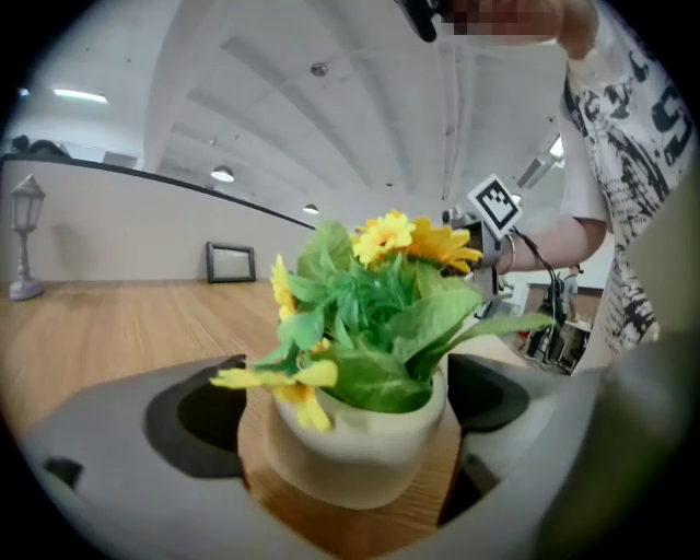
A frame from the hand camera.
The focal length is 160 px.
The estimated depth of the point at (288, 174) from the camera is 15 feet.
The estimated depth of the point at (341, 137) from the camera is 10 feet.
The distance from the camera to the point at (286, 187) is 18 feet.
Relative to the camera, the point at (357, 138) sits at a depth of 10 feet.
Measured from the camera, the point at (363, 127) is 9 feet away.
